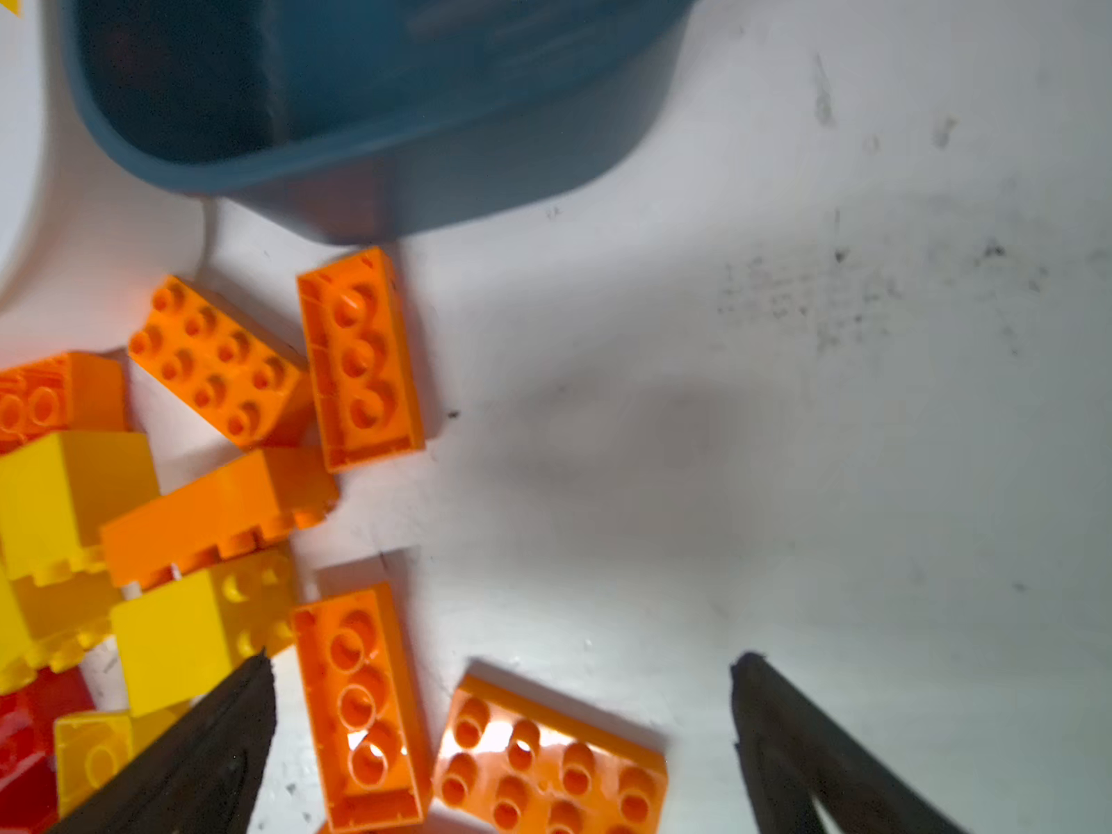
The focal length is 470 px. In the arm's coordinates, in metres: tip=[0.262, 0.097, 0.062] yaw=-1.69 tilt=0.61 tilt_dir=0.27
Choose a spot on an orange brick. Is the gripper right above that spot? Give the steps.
Orange brick: at (369, 412)
Spot straight below the gripper: (548, 603)
Gap right in the image ≈ -0.059 m
Gap up in the image ≈ 0.056 m
Image right, in the arm's axes = (cos(yaw), sin(yaw)) = (cos(-1.69), sin(-1.69)) = (-0.119, -0.993)
Image up, in the arm's axes = (-sin(yaw), cos(yaw)) = (0.993, -0.119)
Move = gap right * image right + gap up * image up = -0.059 * (-0.119, -0.993) + 0.056 * (0.993, -0.119) = (0.063, 0.052) m
Target = tip + move = (0.262, 0.097) + (0.063, 0.052) = (0.325, 0.149) m
Length of the move = sqrt(0.063^2 + 0.052^2) = 0.082 m
Lined up (within 0.02 m)? 0.082 >= 0.02, so no
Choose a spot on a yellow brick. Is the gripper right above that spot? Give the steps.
Yellow brick: at (77, 479)
Spot straight below the gripper: (548, 603)
Gap right in the image ≈ -0.154 m
Gap up in the image ≈ 0.034 m
Image right, in the arm's axes = (cos(yaw), sin(yaw)) = (cos(-1.69), sin(-1.69)) = (-0.119, -0.993)
Image up, in the arm's axes = (-sin(yaw), cos(yaw)) = (0.993, -0.119)
Move = gap right * image right + gap up * image up = -0.154 * (-0.119, -0.993) + 0.034 * (0.993, -0.119) = (0.052, 0.149) m
Target = tip + move = (0.262, 0.097) + (0.052, 0.149) = (0.314, 0.246) m
Length of the move = sqrt(0.052^2 + 0.149^2) = 0.158 m
Lined up (within 0.02 m)? 0.158 >= 0.02, so no
